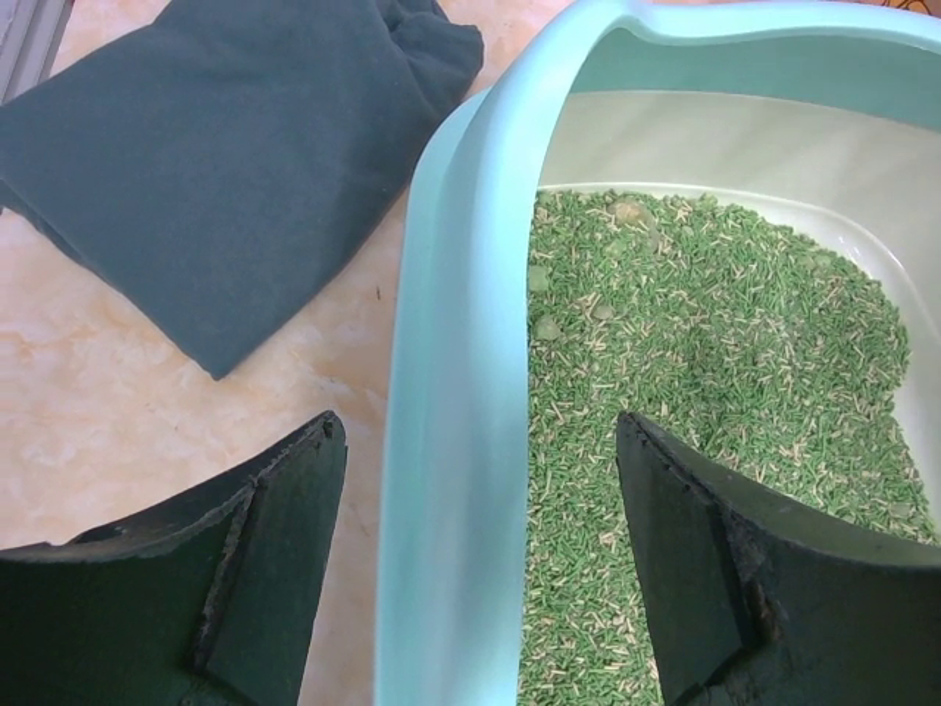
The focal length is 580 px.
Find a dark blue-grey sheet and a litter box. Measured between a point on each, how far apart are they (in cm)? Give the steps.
Dark blue-grey sheet: pixel (216, 158), depth ≈ 30.3 cm
Litter box: pixel (796, 111), depth ≈ 28.2 cm
Offset across the image ≈ 29.7 cm
Depth offset = 30.3 − 28.2 = 2.1 cm
Total distance = √(offset across the image² + depth offset²) = √(29.7² + 2.1²) = 29.8 cm
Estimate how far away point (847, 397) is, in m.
0.34
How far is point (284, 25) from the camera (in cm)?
30.5
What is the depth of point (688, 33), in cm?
19.9
